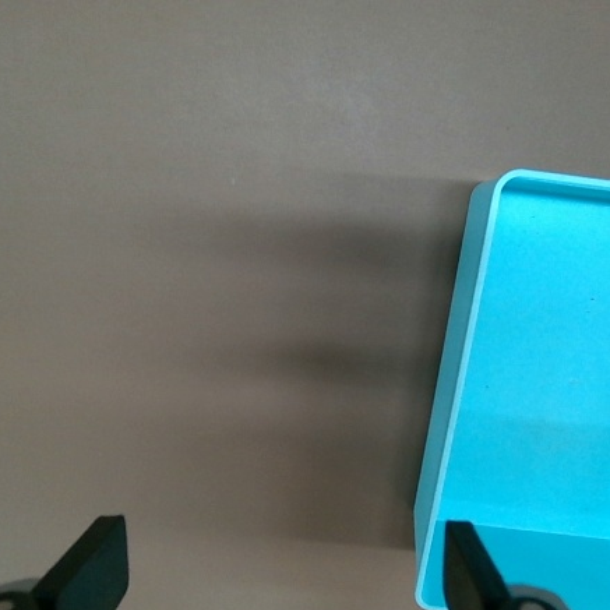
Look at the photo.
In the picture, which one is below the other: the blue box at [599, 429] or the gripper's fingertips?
the gripper's fingertips
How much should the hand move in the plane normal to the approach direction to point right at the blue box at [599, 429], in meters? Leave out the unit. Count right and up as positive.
0.249, -0.054
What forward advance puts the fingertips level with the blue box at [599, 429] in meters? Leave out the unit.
0.292
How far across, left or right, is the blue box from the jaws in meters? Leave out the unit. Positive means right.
0.249
